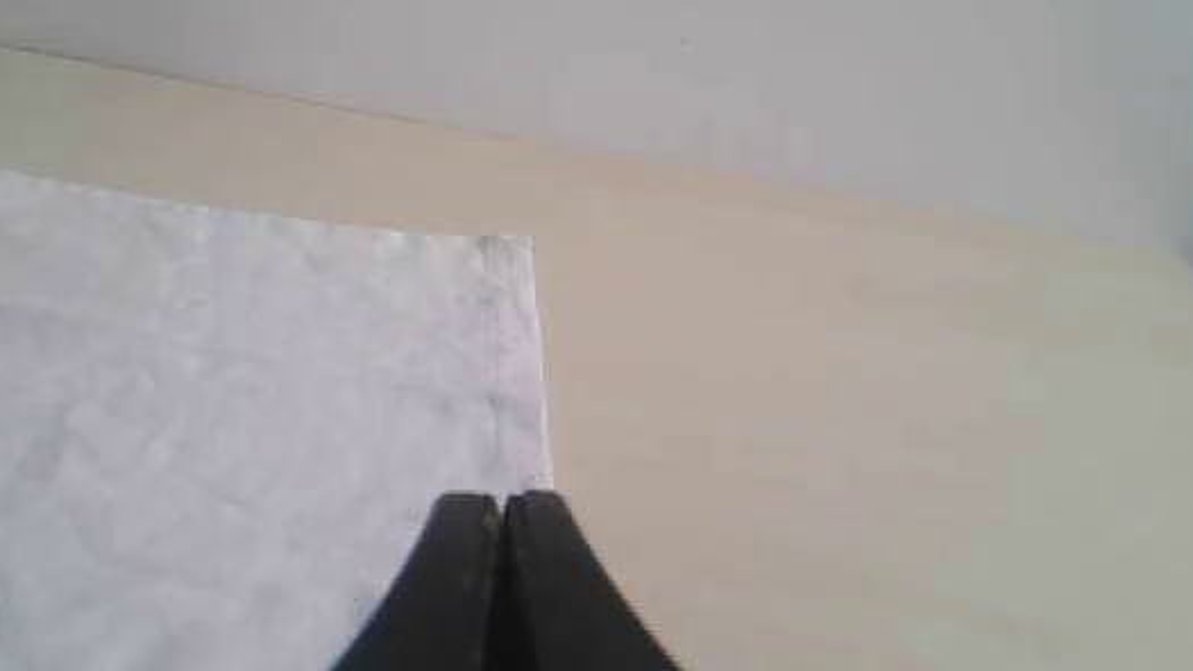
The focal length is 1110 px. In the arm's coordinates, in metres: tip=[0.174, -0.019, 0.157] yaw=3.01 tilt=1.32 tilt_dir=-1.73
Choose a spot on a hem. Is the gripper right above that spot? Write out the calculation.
Hem: pixel (513, 352)
Spot straight below the gripper: below the picture
Error right in the picture ≈ 0.036 m
Error up in the picture ≈ 0.282 m
Picture right, in the arm's axes = (cos(yaw), sin(yaw)) = (cos(3.01), sin(3.01)) = (-0.991, 0.131)
Picture up, in the arm's axes = (-sin(yaw), cos(yaw)) = (-0.131, -0.991)
Move = error right × picture right + error up × picture up = 0.036 × (-0.991, 0.131) + 0.282 × (-0.131, -0.991) = (-0.073, -0.275) m
Goal = tip + move = (0.174, -0.019) + (-0.073, -0.275) = (0.101, -0.294) m
Length of the move = √((-0.073)² + (-0.275)²) = 0.285 m
Lined up (within 0.02 m)? 0.285 ≥ 0.02, so no
